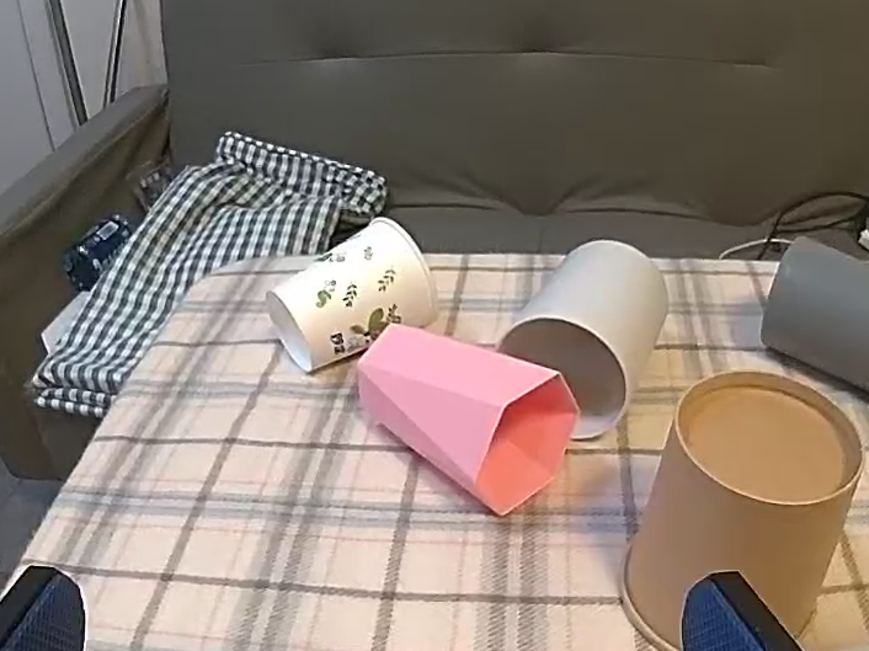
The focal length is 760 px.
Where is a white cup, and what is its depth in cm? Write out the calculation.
Pixel: (596, 318)
Opposite edges: (539, 291), (642, 371)
Apparent size = √((642 − 539)² + (371 − 291)²) = 130 px
Physical size ≈ 6.3 cm
Distance from the camera = focal length × physical size ÷ apparent size = 760 × 6.3 ÷ 130 = 36.8 cm
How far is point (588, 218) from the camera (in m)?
1.022
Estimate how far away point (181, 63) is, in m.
1.079
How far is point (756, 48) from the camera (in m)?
0.879
